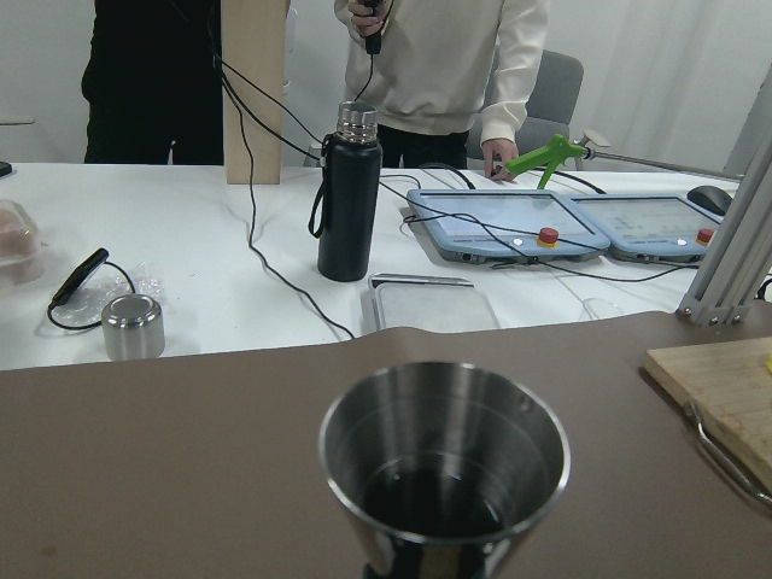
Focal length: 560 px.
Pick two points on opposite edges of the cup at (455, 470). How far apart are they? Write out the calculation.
Physical span: about 7.0 cm
Edges: (325, 470), (568, 470)
Apparent span = 568 - 325 = 243 px
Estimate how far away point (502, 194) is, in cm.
103.5
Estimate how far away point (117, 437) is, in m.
0.36
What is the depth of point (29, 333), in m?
0.59
